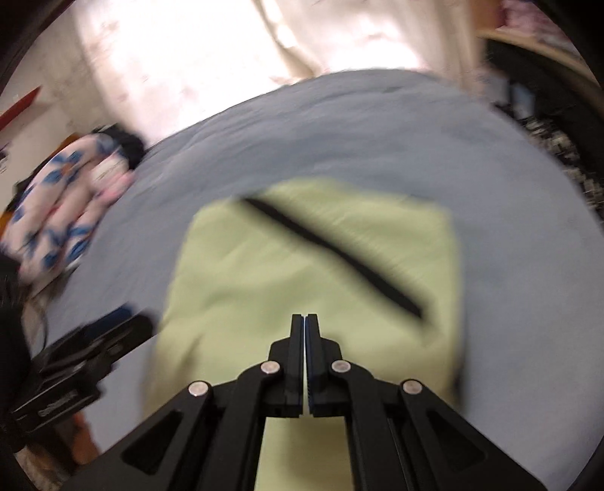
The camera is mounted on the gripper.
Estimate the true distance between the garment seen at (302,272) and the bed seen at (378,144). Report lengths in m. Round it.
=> 0.29
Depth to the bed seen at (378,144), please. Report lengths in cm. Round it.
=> 34
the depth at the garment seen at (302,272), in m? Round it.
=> 0.19
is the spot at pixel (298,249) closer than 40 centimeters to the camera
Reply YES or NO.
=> YES
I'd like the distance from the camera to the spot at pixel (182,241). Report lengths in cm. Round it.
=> 35
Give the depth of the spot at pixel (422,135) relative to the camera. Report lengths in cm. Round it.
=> 32
